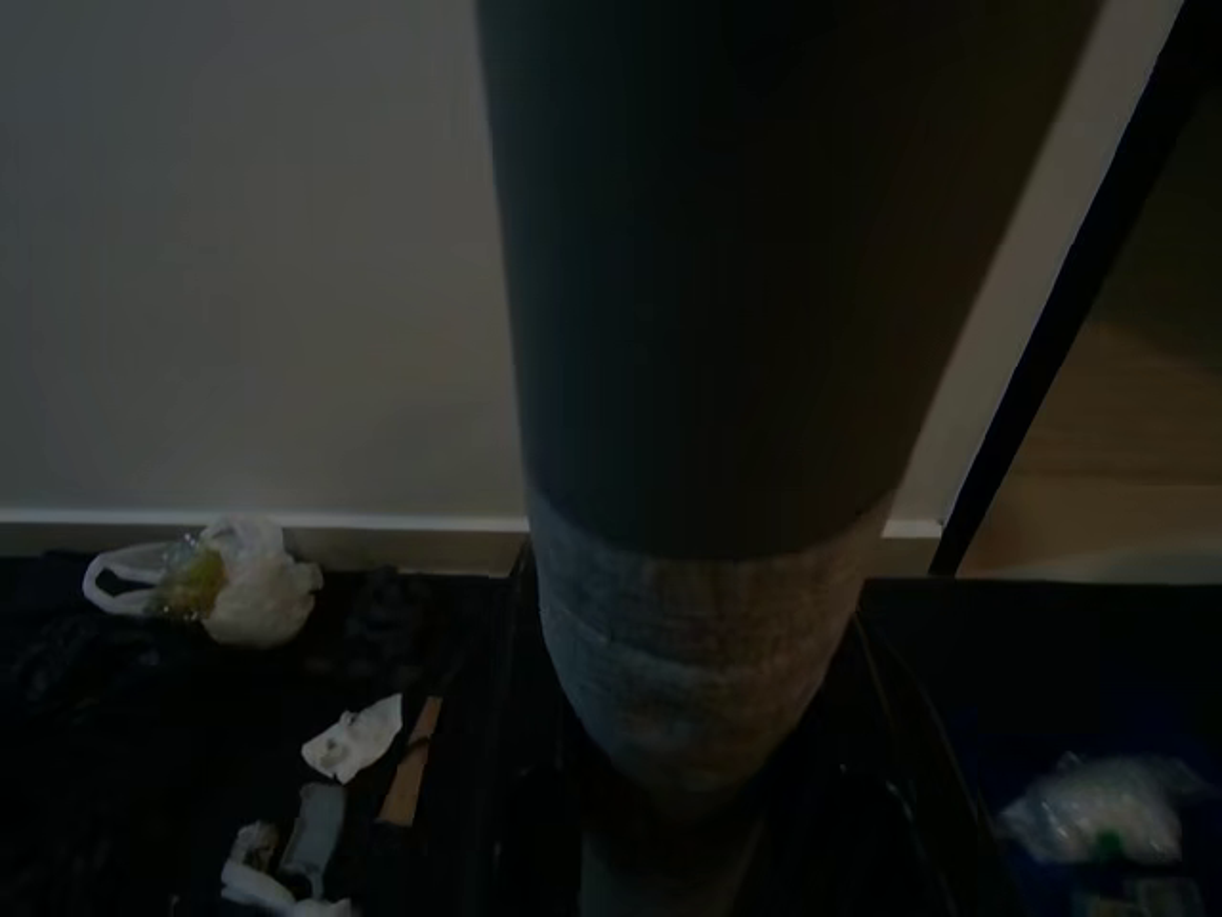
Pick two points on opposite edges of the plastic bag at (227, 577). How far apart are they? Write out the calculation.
True size ≈ 21.2 cm
Edges: (122, 548), (311, 600)
Size in pixels = √((311 - 122)² + (600 - 548)²) = 196 px
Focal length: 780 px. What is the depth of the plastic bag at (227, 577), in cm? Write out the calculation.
Depth = focal length · true size / size in pixels = 780 · 21.2 / 196 = 84.4 cm
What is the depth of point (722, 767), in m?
0.06
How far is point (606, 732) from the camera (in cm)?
6.3
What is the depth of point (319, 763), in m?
0.75
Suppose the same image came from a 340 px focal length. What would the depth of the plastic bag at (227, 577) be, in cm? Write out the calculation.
Depth = focal length · true size / size in pixels = 340 · 21.2 / 196 = 36.8 cm
